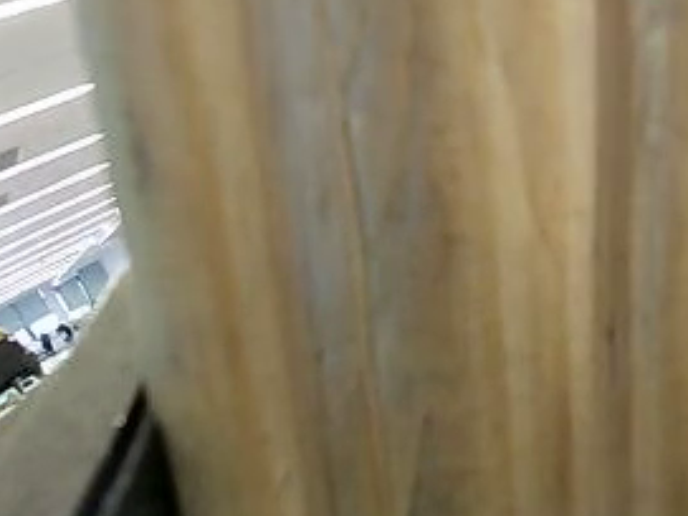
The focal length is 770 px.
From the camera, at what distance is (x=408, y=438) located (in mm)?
61

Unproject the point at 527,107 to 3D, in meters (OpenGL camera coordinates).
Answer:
(0.013, 0.011, -0.053)

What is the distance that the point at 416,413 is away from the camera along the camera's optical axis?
60 millimetres

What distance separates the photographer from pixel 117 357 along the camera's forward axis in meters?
0.069

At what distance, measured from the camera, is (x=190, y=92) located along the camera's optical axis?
0.056m

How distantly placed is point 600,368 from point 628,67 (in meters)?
0.023

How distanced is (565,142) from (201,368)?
0.105ft

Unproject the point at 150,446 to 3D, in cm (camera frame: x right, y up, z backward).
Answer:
(-1.4, -1.4, -6.2)

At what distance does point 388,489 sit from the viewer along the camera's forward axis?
0.063 metres

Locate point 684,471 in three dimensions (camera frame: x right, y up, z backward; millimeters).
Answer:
(26, -17, -58)

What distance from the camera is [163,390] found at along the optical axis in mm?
62

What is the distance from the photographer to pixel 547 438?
6.0 cm

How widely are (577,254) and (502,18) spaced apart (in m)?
0.018

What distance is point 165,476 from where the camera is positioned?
64mm

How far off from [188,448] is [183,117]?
1.00 inches

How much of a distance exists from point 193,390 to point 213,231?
0.041 feet

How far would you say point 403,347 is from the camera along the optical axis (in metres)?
0.059
